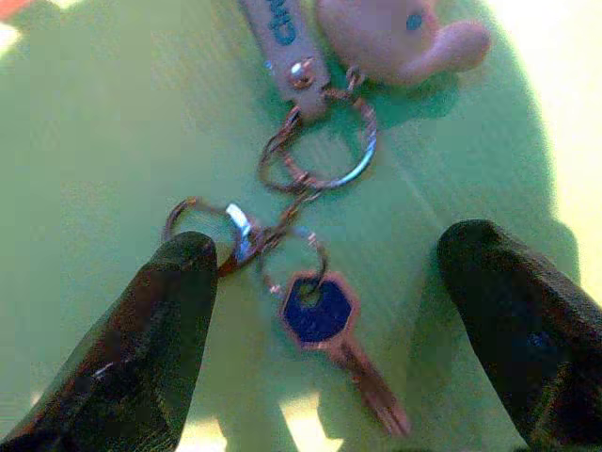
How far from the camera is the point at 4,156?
107 mm

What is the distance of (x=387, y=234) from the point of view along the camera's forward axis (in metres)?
0.10

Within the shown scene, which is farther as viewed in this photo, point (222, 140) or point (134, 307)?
point (222, 140)

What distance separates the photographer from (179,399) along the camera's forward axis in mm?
73

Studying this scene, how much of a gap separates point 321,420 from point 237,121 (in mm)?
83

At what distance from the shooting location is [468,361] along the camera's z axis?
0.316ft

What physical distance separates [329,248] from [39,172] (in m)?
0.08

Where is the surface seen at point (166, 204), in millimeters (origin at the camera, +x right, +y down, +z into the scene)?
(-37, -5, 104)

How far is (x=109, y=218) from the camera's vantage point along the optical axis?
4.10 inches

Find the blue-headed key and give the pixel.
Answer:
(322, 312)

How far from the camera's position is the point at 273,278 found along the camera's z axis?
4.05 inches

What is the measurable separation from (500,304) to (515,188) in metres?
0.04

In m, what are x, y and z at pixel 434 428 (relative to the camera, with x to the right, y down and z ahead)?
(0.033, 0.052, 0.095)

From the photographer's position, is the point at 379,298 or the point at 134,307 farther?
the point at 379,298

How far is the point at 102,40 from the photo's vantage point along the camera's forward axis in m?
0.11

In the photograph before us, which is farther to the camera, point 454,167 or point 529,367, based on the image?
point 454,167

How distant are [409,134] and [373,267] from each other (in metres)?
0.04

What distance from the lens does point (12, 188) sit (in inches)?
4.16
